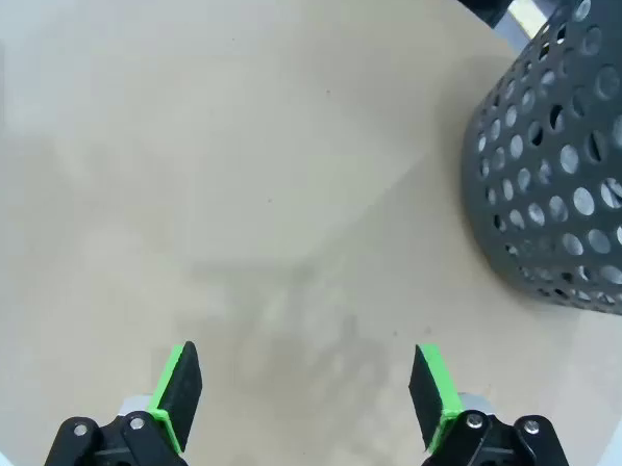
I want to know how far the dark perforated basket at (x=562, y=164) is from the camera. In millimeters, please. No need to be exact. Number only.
157
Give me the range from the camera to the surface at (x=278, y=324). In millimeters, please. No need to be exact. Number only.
238
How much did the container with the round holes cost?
The photo doesn't show a price, so I can't tell what it cost.
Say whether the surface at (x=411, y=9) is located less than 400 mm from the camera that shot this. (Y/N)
Y
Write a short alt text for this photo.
A two-fingered black and green gripper over a pale surface, with a dark perforated basket at the upper right.
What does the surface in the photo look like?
It is a plain, smooth, light beige surface with a few tiny dark specks and some soft shadows.
